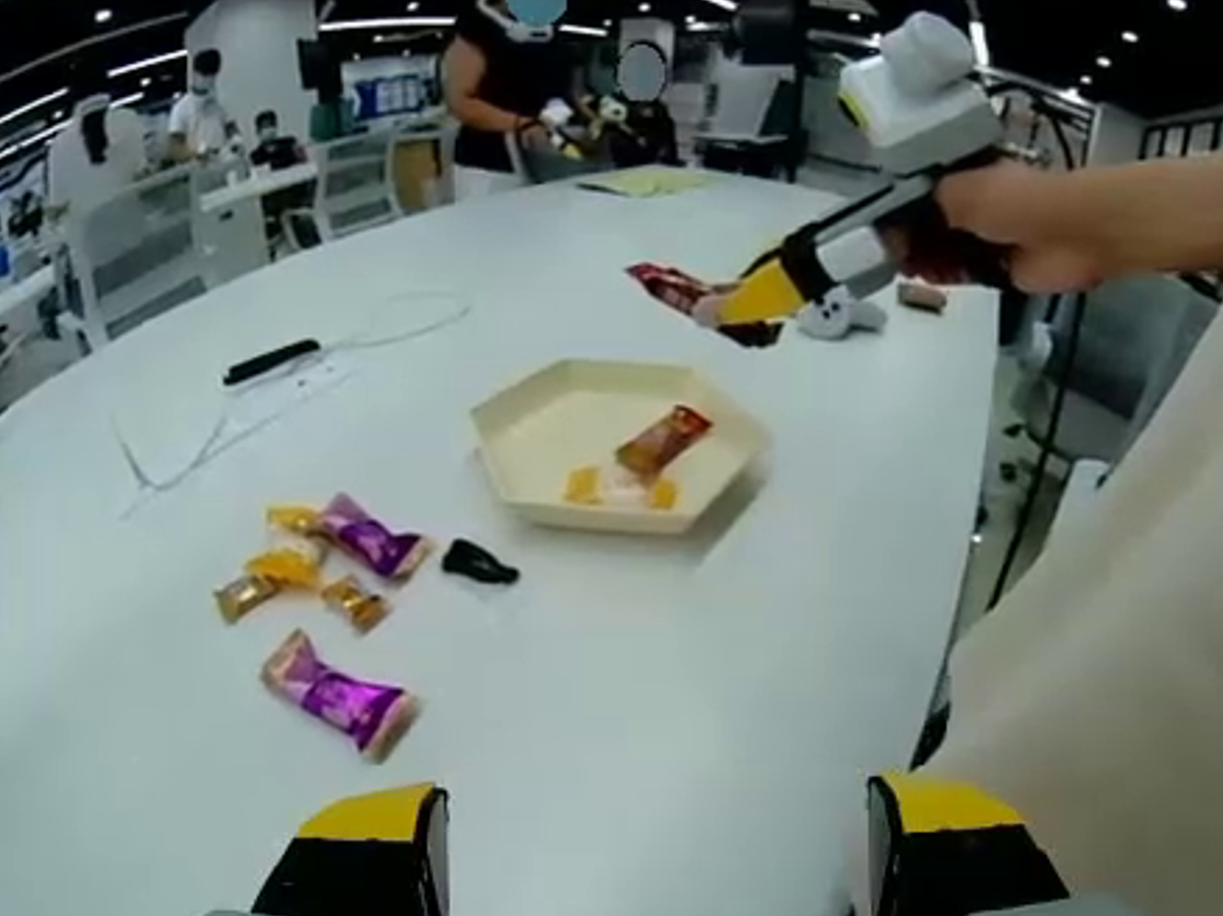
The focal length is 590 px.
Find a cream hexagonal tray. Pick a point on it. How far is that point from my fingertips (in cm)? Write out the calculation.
Where the fingertips would meet: pixel (635, 739), depth ≈ 12.4 cm
Cream hexagonal tray: pixel (562, 420), depth ≈ 47.3 cm
Ahead = object depth − fingertip depth = 47.3 − 12.4 = 34.9 cm
Right of the fingertips ≈ -6.5 cm
Down from the fingertips ≈ -12.3 cm
Straight-line distance = √(ahead² + right² + down²) = √(34.9² + (-6.5)² + (-12.3)²) = 37.6 cm
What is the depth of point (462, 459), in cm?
43.5
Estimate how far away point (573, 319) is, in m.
0.648
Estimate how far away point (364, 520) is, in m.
0.349
